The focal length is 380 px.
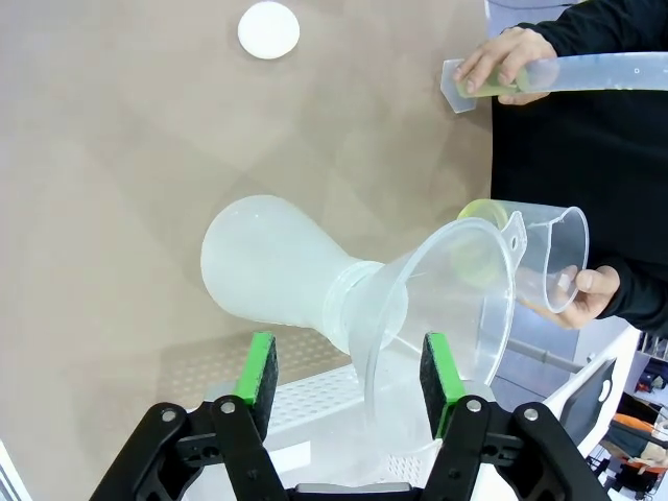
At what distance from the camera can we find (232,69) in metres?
0.28

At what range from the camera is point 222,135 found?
288mm

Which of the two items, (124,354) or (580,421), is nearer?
(124,354)

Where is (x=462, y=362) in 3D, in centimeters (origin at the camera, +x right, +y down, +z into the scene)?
(6.3, 5.3, 17.7)

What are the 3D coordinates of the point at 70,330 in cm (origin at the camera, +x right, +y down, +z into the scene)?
(-21.4, 5.8, 24.5)

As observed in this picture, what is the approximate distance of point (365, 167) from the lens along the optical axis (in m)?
0.36

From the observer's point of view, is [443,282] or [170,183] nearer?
[443,282]

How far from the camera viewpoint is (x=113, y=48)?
22.6 centimetres

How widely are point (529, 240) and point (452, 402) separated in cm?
24.5

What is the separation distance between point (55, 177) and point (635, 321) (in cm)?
65.5

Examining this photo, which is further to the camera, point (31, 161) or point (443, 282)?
point (31, 161)

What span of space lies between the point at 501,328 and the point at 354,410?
0.941 feet

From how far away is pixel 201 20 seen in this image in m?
0.26

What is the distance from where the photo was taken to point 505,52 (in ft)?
1.05

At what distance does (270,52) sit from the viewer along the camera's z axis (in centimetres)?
28.6

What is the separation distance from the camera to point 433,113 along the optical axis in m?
0.40

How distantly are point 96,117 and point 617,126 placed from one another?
1.791 ft

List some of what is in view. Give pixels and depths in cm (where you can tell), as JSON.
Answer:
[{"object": "frosted conical flask", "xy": [272, 266]}, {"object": "white disc", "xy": [268, 27], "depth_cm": 28.0}, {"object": "clear beaker", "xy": [548, 252]}, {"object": "funnel", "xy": [448, 314], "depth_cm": 17.7}]
